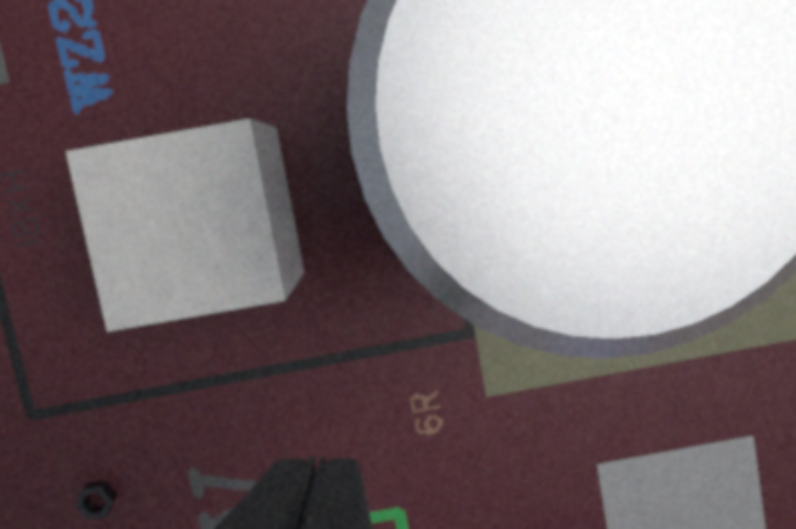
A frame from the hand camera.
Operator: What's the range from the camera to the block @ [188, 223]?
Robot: 16.6 cm
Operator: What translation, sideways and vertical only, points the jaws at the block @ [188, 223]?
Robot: 3.4 cm left, then 4.1 cm up
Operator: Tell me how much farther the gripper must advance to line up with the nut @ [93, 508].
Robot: 8.0 cm
